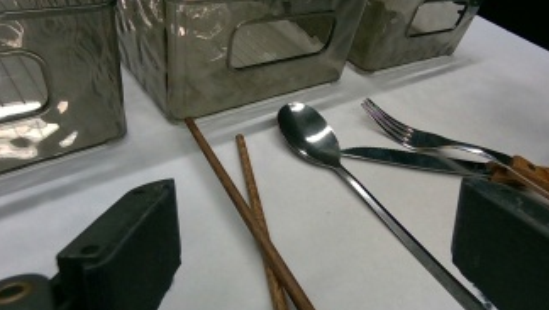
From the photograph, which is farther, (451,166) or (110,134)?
(451,166)

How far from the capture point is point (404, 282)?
0.173 m

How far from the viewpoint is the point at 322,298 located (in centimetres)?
16.0

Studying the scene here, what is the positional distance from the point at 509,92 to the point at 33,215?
0.397m

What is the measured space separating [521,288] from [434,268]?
0.118m

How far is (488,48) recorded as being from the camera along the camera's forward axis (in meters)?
0.430

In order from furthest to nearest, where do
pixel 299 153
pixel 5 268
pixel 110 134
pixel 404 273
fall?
1. pixel 299 153
2. pixel 110 134
3. pixel 404 273
4. pixel 5 268

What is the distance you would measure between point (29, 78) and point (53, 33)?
39 millimetres

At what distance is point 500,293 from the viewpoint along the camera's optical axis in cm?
7.7

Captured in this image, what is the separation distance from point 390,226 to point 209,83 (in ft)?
0.430

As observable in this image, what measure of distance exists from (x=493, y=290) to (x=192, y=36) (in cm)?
17.1

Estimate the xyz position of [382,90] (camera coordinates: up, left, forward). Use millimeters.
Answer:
(54, -91, 310)

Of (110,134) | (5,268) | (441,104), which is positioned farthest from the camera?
(441,104)

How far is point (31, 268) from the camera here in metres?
0.149

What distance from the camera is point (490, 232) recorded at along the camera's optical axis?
7.9 cm

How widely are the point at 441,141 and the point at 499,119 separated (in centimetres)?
9.7

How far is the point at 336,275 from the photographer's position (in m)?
0.170

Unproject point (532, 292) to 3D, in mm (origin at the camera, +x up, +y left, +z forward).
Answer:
(-27, -51, 69)

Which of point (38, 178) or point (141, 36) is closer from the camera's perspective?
point (38, 178)

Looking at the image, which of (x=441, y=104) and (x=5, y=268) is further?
(x=441, y=104)

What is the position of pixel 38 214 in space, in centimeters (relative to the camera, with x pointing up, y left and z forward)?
(-2.7, 10.6, 16.8)

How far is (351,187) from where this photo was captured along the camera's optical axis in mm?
216

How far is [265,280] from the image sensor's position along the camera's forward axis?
0.162 meters
